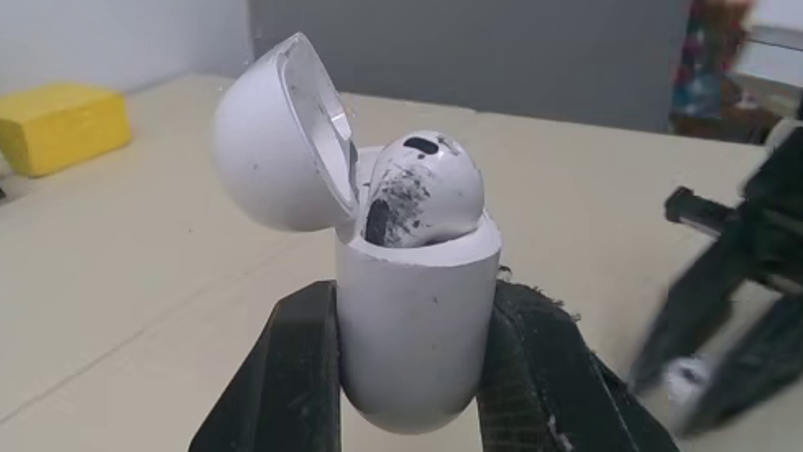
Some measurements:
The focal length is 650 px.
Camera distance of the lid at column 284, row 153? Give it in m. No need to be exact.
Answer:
0.07 m.
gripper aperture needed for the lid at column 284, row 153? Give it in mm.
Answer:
17 mm.
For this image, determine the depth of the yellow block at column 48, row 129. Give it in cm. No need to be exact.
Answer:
52 cm.
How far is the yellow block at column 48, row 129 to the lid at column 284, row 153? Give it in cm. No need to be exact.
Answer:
53 cm.
